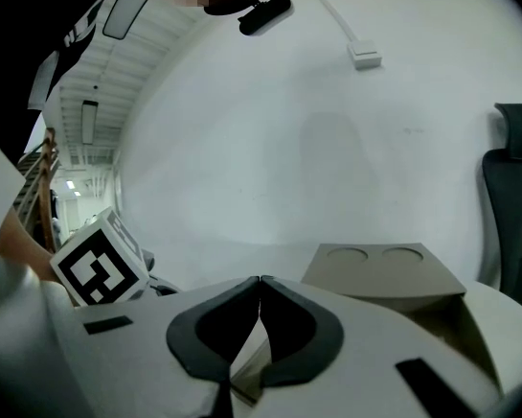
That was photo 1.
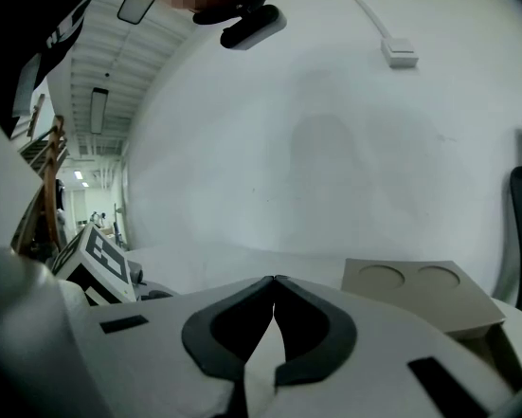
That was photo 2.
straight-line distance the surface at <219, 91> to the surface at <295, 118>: 411 mm
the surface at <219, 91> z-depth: 506 mm
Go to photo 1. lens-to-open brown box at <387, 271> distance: 178 mm
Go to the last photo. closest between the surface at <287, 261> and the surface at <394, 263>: The surface at <394, 263>
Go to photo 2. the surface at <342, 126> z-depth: 289 mm
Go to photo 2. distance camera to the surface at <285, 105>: 363 mm
